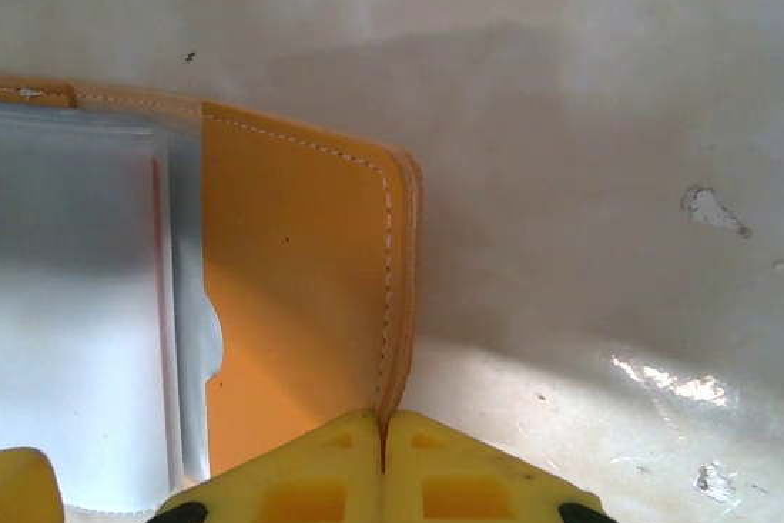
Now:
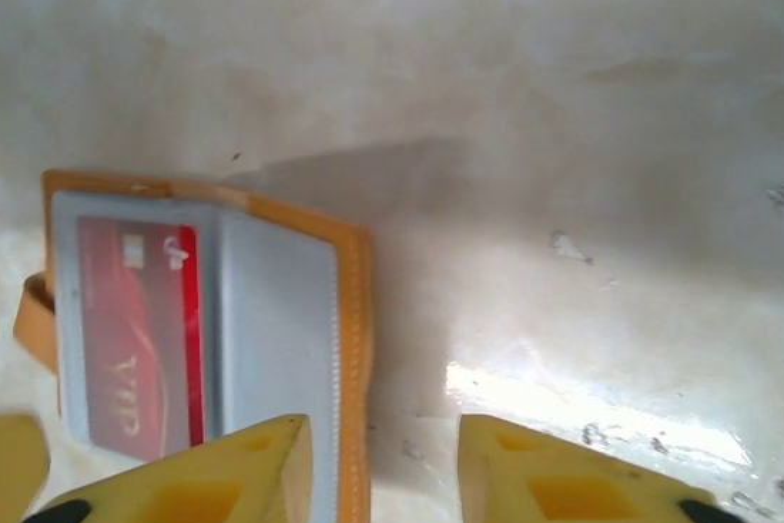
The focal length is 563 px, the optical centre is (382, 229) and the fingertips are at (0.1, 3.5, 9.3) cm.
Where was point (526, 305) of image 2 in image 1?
[634, 295]
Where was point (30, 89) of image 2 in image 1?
out of view
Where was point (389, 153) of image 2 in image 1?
[430, 53]
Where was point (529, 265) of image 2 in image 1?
[645, 236]
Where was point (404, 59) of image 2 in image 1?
out of view
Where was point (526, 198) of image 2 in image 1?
[653, 132]
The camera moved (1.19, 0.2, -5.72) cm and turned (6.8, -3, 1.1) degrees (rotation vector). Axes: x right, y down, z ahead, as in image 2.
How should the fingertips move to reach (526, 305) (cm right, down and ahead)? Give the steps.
In image 1: (634, 295)
Lens distortion: small
Without the rotation = (634, 295) rotated by (-6.8, 3, -1.1) degrees = (678, 361)
Disparity in x = 678 - 526 = 152 px
Pixels from centre = 678 - 382 = 296 px
Depth = (focal length × move right - pixels from centre × move ahead) / disparity = (563 × 1.19 - 296 × (-5.72)) / 152 = (669.97 - (-1693.12)) / 152 = 2363.09 / 152 = 15.5 cm
Right of the camera = (x - centre x) × depth / focal length = (526 - 382) × 15.5 / 563 = 4.0 cm
Down from the camera = (y - centre y) × depth / focal length = (305 - 229) × 15.5 / 563 = 2.1 cm
From the fingertips = (right, down, depth) - fingertips = (4.0, 2.1, 15.5) - (0.1, 3.5, 9.3) = (3.9, -1.4, 6.2) cm
Would closing now pinch that exact spot? no
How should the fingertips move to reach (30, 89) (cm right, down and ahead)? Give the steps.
In image 1: out of view, so can't triangulate
Depth ≈ 21.3 cm
Right of the camera ≈ -13.5 cm
Down from the camera ≈ -5.4 cm
From the fingertips = (right, down, depth) - fingertips = (-13.5, -5.4, 21.3) - (0.1, 3.5, 9.3) = (-13.6, -8.9, 12.0) cm
Would closing now pinch that exact spot? no
